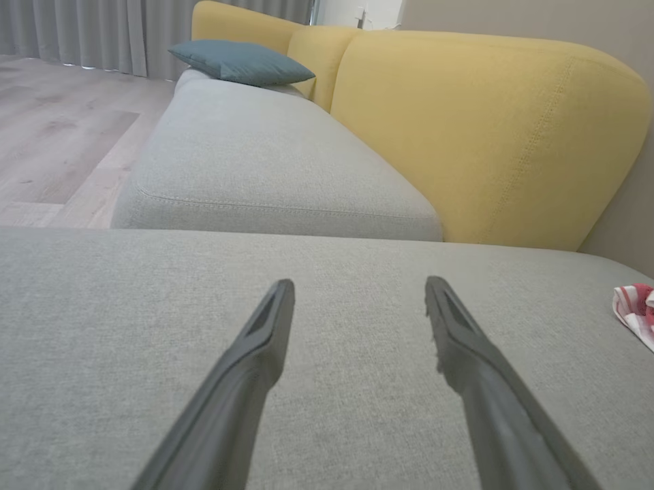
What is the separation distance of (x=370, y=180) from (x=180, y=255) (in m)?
0.427

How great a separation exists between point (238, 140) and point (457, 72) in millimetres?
478

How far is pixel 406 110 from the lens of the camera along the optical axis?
2.866ft

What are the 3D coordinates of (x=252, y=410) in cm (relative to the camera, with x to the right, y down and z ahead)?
(-1.6, 3.6, 7.1)

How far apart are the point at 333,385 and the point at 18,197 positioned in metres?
1.234

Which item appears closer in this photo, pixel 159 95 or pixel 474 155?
pixel 474 155

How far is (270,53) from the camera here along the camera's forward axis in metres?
1.618

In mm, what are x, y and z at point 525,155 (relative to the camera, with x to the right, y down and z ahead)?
(337, -153, 539)

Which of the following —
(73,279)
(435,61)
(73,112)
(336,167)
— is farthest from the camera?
(73,112)

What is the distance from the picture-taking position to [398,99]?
0.916 m

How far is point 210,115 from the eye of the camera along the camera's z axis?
795 mm

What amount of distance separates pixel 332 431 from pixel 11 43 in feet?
13.107

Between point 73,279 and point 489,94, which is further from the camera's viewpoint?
point 489,94

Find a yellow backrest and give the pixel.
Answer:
(486,136)

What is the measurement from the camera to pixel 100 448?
0.150 m

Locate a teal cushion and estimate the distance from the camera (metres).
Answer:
(242,62), 1.431 metres

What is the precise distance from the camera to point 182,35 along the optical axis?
9.959 feet

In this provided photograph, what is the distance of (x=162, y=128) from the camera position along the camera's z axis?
0.721m

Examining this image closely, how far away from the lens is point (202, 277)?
272 mm
